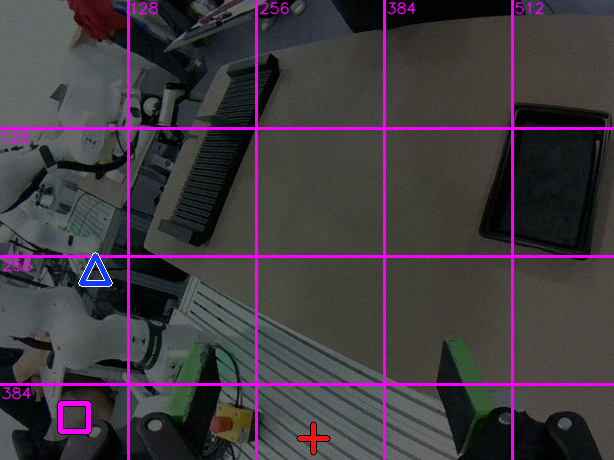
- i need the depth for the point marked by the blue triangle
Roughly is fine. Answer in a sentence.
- It's about 175 centimeters away.
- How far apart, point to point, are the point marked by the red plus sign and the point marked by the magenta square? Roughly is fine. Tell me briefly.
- Just about 169 centimeters.
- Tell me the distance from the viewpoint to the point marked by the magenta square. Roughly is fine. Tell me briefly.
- Roughly 170 centimeters from the viewpoint.
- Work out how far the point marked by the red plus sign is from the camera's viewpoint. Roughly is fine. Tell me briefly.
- Depth: 70 centimeters.
